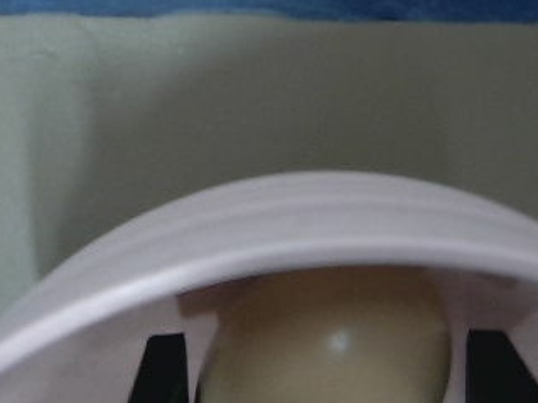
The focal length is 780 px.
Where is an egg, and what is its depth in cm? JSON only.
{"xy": [329, 360], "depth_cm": 13.0}
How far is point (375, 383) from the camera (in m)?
0.130
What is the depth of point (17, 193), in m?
0.160
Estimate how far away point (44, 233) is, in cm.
16.3
